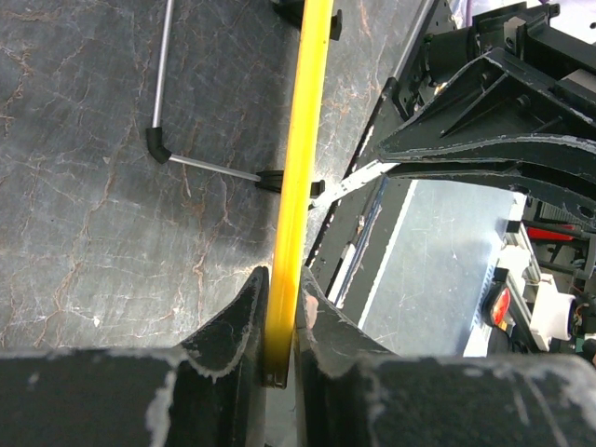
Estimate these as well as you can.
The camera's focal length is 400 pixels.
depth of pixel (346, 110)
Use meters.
Roughly 0.436 meters.
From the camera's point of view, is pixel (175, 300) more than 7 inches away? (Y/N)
Y
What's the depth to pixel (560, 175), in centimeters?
Roughly 20.4 centimeters from the viewpoint.
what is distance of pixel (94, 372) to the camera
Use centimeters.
3.4 centimeters.
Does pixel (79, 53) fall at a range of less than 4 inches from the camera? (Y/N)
N
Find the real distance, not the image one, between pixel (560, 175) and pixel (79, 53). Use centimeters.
Close to 27.9 centimeters.
